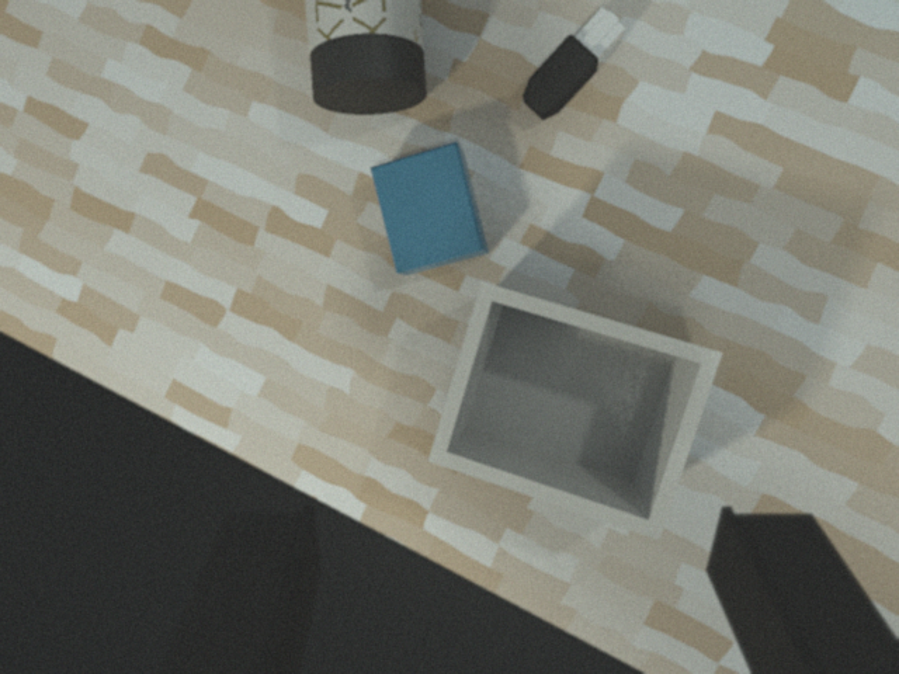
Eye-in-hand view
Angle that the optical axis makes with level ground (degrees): 80
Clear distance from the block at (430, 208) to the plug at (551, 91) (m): 0.029
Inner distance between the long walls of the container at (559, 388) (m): 0.052
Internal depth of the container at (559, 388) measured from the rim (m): 0.046
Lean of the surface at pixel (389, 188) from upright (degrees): 90
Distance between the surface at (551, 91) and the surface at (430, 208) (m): 0.061
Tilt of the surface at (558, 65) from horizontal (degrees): 0
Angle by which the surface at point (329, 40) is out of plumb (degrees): 67
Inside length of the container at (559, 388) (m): 0.067
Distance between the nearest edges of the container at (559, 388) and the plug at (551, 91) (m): 0.066
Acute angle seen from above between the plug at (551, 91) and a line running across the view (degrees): 46
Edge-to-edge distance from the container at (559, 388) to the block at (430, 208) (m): 0.013
